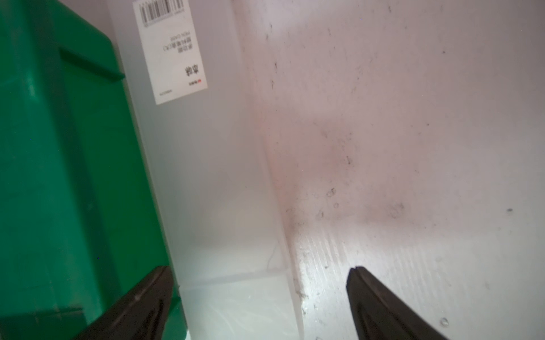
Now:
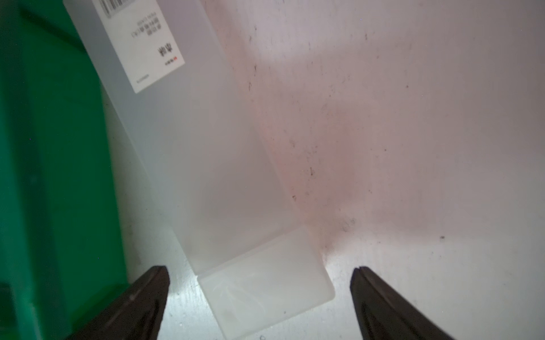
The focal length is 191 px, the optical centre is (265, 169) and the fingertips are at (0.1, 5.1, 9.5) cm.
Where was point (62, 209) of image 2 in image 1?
[117, 231]
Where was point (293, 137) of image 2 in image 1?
[324, 128]
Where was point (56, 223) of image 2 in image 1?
[114, 245]
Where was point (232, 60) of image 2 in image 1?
[252, 62]
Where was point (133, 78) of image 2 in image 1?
[157, 90]
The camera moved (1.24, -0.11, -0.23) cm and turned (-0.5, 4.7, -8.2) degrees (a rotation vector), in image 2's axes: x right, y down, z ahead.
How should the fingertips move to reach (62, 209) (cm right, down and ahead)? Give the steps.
In image 1: (117, 231)
Lens distortion: small
Without the rotation = (117, 231) rotated by (0.5, -4.7, 8.2) degrees = (83, 209)
Parallax in x = 83 - 62 = 21 px
Pixels from centre = 83 - 265 = -182 px
Depth = (focal length * move right - pixels from centre * move ahead) / parallax = (191 * 1.24 - (-182) * (-0.23)) / 21 = (236.84 - 41.86) / 21 = 194.98 / 21 = 9.3 cm
Right of the camera = (x - centre x) * depth / focal length = (62 - 265) * 9.3 / 191 = -9.9 cm
Down from the camera = (y - centre y) * depth / focal length = (209 - 169) * 9.3 / 191 = 1.9 cm
Offset = (right, down, depth) - fingertips = (-9.9, 1.9, 9.3) - (0.1, 5.1, 9.5) = (-10.0, -3.2, -0.2) cm
Between the fingers? no
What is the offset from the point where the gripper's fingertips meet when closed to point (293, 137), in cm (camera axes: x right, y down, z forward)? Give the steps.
In image 1: (324, 128)
Lens distortion: small
Without the rotation = (324, 128) rotated by (0.5, -4.7, 8.2) degrees = (313, 135)
Parallax in x = 313 - 293 = 20 px
Pixels from centre = 313 - 265 = 48 px
Depth = (focal length * move right - pixels from centre * move ahead) / parallax = (191 * 1.24 - 48 * (-0.23)) / 20 = (236.84 - (-11.04)) / 20 = 247.88 / 20 = 12.4 cm
Right of the camera: about 1.8 cm
Down from the camera: about -1.9 cm
Offset = (right, down, depth) - fingertips = (1.8, -1.9, 12.4) - (0.1, 5.1, 9.5) = (1.7, -7.0, 2.9) cm
Between the fingers? no
